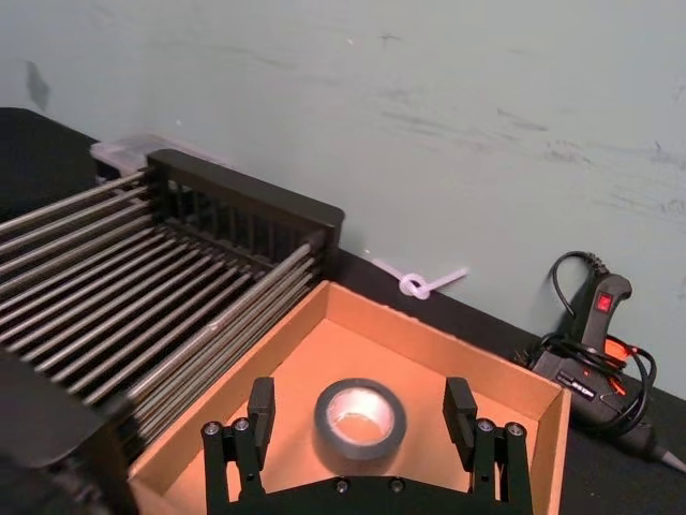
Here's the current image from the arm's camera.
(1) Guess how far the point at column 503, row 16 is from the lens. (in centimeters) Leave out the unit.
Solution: 29.1
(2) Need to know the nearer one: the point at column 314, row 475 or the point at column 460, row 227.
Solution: point at column 314, row 475
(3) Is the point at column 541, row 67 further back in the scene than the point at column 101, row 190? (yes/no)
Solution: No
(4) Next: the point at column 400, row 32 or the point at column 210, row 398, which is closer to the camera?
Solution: point at column 210, row 398
